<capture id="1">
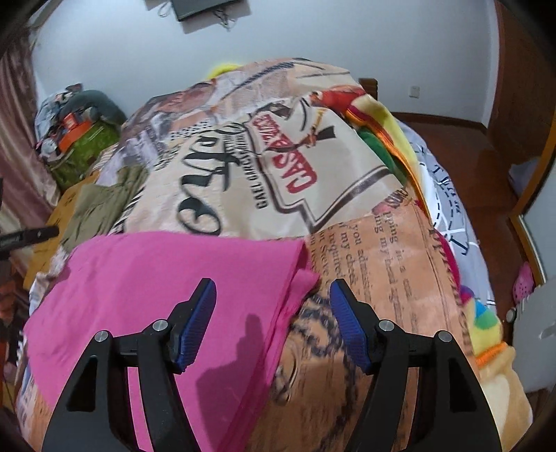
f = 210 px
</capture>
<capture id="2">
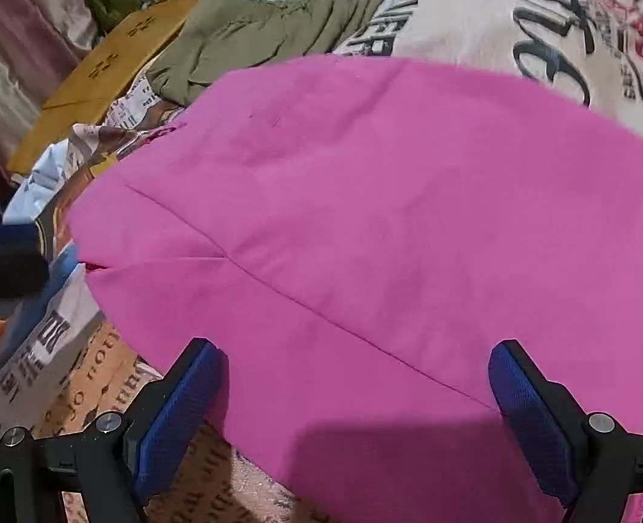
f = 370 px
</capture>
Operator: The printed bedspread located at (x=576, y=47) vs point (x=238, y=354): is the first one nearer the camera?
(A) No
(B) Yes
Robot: (A) No
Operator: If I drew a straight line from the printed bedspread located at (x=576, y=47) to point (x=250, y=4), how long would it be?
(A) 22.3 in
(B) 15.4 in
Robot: (B) 15.4 in
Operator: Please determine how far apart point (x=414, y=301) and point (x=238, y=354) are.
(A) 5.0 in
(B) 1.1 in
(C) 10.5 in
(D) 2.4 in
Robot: (D) 2.4 in
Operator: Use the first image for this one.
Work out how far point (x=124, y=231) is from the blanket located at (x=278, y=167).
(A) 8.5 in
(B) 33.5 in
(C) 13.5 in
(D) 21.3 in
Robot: (A) 8.5 in
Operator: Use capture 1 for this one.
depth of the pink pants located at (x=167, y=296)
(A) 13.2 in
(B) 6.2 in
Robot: (B) 6.2 in
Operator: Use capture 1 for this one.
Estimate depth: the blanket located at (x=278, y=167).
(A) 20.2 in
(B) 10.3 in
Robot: (B) 10.3 in
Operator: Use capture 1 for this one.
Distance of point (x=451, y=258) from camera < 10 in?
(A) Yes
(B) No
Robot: (A) Yes
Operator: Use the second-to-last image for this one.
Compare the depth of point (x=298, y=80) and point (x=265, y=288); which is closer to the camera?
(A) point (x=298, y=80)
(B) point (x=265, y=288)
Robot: (B) point (x=265, y=288)
